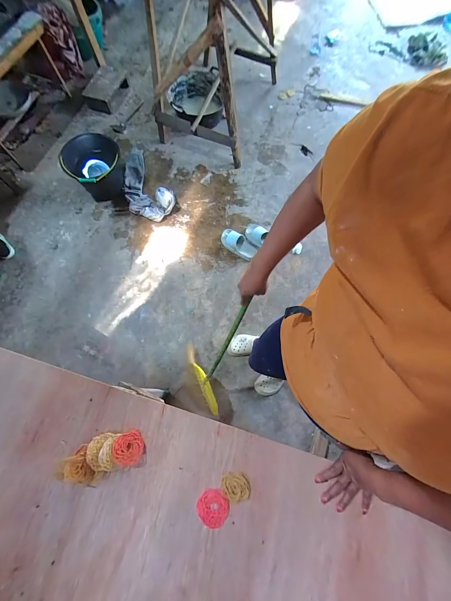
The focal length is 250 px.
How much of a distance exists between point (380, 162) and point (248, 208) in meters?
1.545

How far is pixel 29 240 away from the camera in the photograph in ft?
5.222

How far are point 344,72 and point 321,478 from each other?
106.46 inches

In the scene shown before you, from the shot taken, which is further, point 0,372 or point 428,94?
point 0,372

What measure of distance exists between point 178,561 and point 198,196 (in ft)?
5.606

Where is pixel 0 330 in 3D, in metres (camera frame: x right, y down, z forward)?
(-1.274, 0.169, 1.432)

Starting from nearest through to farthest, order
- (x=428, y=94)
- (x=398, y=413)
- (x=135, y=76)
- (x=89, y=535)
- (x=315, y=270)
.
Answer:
(x=428, y=94), (x=398, y=413), (x=89, y=535), (x=315, y=270), (x=135, y=76)

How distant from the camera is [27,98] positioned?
76.78 inches

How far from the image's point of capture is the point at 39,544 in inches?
20.17

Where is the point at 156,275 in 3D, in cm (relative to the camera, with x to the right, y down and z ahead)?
(-41.5, -14.8, 151.8)

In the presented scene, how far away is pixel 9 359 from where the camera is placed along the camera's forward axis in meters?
0.600

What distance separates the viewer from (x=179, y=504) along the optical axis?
53.9 cm

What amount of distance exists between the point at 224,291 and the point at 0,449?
1.103 metres

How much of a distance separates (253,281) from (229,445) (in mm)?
380

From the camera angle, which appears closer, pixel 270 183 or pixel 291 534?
pixel 291 534

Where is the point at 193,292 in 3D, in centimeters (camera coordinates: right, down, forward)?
(-19.0, -4.8, 148.8)

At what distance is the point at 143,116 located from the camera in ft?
6.463

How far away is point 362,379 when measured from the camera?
0.284 meters

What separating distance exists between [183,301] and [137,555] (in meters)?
1.077

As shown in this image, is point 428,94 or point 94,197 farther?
point 94,197

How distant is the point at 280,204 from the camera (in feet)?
5.547

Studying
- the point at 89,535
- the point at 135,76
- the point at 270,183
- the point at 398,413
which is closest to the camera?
the point at 398,413

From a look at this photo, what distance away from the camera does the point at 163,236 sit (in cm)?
158.7
